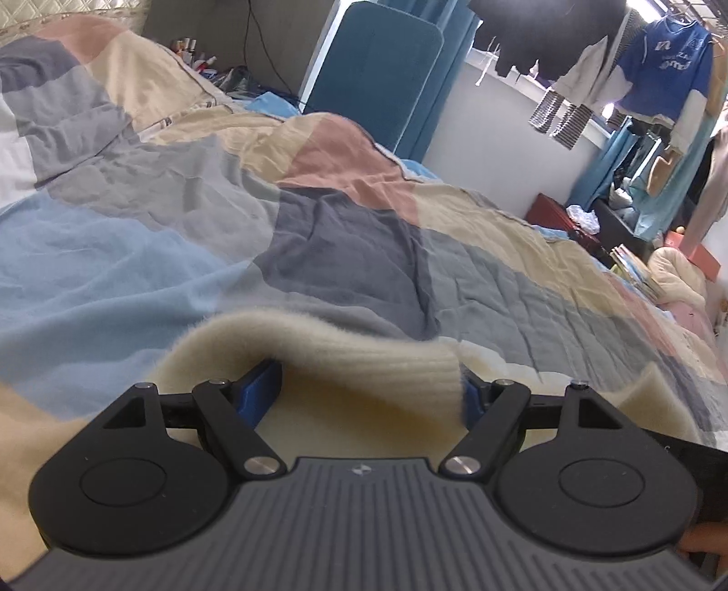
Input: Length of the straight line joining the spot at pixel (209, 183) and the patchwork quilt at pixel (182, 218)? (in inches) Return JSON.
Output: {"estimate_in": 2.3}
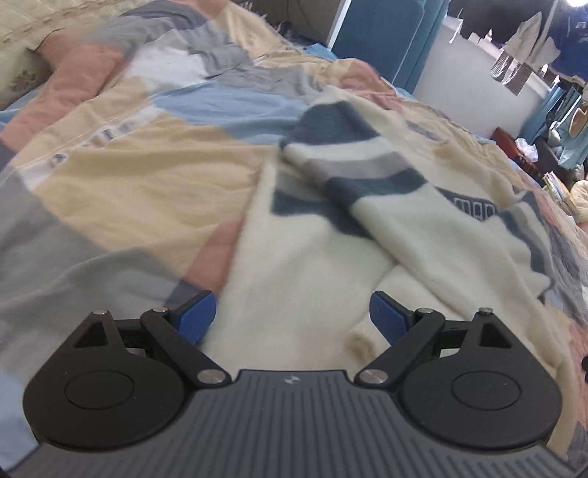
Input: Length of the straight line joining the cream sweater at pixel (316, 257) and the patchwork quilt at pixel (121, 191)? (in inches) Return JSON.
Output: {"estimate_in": 7.9}
